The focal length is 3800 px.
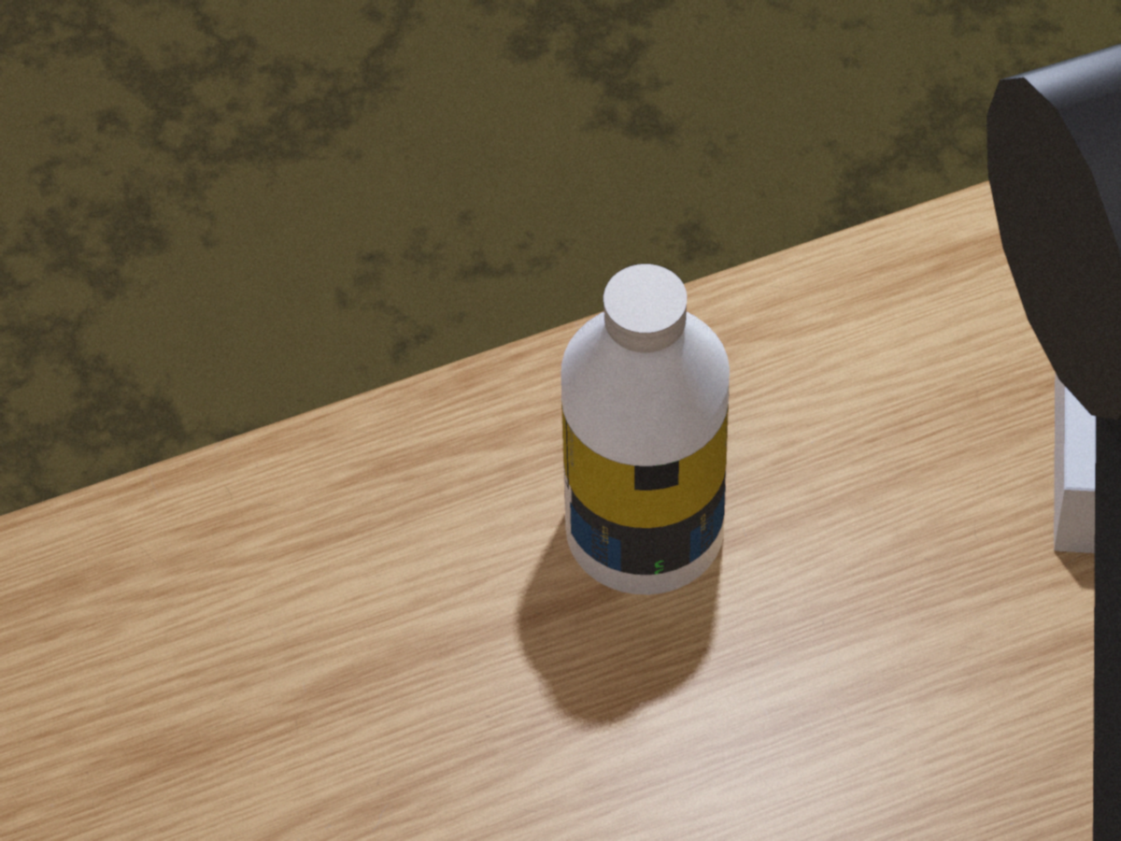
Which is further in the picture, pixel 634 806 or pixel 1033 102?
pixel 634 806

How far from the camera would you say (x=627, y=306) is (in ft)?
4.492

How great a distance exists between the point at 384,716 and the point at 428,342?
111.3 cm

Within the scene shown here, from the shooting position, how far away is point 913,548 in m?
1.495

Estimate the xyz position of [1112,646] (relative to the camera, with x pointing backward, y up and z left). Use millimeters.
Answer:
(-914, -54, -133)

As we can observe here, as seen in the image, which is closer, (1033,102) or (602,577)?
(1033,102)

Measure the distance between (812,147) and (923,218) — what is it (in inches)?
41.93

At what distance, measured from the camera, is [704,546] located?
147.4cm

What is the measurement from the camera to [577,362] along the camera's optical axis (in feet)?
4.596

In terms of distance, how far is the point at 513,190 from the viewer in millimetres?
2626

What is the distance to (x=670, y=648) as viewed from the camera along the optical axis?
1.472 m

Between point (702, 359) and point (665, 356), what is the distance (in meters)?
0.019

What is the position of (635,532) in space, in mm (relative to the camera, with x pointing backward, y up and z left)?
(-1446, -43, -29)

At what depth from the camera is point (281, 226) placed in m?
2.613

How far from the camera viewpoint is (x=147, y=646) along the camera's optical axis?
1.476m

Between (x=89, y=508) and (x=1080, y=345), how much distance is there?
0.748m

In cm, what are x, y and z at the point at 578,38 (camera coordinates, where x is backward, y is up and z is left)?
(-269.9, 27.1, -1.3)

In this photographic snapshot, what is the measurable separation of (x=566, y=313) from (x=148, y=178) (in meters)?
0.313

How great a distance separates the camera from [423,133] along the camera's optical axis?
8.710ft

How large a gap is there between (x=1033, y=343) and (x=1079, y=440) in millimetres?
91
